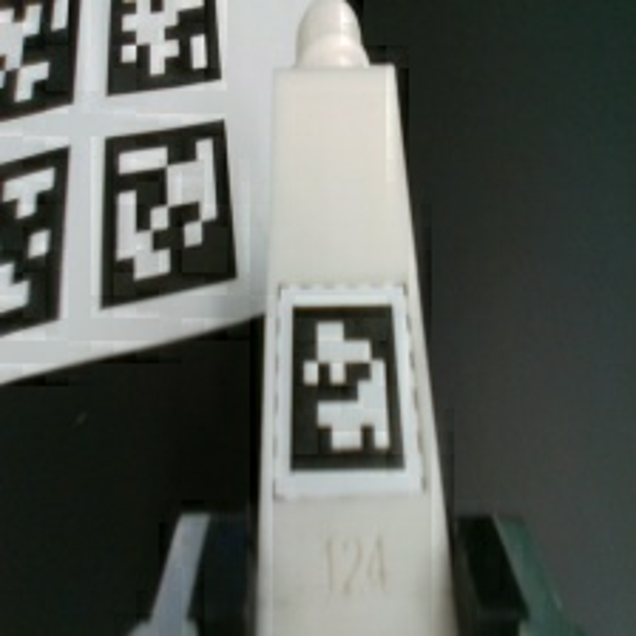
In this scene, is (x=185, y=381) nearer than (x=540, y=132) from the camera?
Yes

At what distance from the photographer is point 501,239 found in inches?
6.98

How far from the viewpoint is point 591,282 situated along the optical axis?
172 mm

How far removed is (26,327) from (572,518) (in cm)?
18.6

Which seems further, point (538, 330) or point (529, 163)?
point (529, 163)

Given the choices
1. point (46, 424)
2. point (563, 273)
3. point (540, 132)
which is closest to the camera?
point (46, 424)

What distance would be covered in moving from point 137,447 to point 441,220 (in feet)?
0.398

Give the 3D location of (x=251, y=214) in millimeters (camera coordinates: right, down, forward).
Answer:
(-28, -22, 176)

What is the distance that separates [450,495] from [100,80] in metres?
0.170

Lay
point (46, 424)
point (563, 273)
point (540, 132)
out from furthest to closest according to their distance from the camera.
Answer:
1. point (540, 132)
2. point (563, 273)
3. point (46, 424)

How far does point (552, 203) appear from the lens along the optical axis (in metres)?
0.184

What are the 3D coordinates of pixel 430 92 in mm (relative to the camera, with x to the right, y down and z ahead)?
(48, -56, 202)

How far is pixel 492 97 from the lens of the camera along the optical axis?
0.663 ft

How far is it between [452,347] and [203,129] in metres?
0.113

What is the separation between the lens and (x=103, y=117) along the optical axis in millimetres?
188

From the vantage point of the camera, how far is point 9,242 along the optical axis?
167 mm

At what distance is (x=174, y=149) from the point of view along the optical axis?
0.184 meters

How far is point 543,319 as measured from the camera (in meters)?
0.167

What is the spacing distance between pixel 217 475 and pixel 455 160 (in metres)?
0.120

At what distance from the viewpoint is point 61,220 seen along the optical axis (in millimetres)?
171

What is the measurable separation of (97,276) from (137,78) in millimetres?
59

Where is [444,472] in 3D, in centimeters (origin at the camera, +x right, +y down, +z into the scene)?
(4.0, 2.9, 14.7)

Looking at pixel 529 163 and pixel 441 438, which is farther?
pixel 529 163
